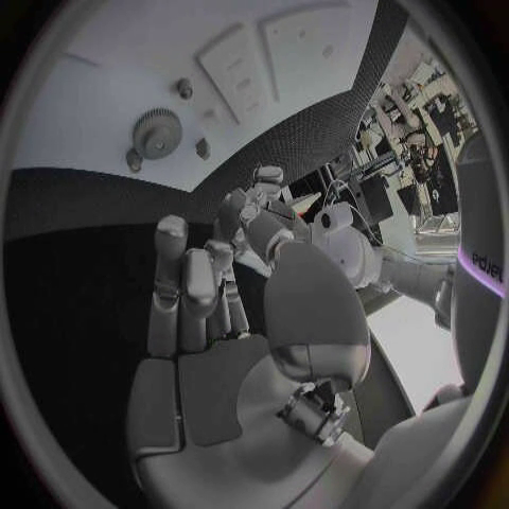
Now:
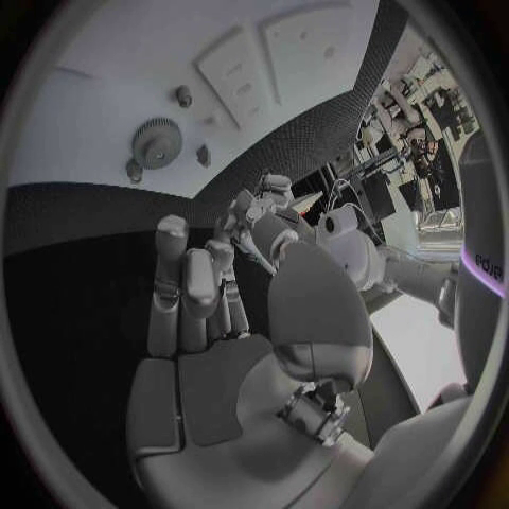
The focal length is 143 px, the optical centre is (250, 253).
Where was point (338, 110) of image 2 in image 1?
[337, 110]
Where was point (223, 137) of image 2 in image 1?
[222, 131]
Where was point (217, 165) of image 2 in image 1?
[216, 159]
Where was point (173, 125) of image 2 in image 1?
[173, 116]
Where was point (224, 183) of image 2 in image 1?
[222, 178]
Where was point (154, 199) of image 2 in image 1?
[152, 191]
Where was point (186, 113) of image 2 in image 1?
[186, 105]
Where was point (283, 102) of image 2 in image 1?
[282, 99]
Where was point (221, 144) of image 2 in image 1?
[220, 138]
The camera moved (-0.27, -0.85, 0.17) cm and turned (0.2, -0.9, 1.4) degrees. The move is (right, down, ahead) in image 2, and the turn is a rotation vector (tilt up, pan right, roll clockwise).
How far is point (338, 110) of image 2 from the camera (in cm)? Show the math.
Match in image 1: (337, 110)
Lens distortion: too large to triangulate
Estimated depth: about 21.3 cm
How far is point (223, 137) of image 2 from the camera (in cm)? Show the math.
Match in image 1: (222, 131)
Lens distortion: too large to triangulate
Estimated depth: about 18.7 cm
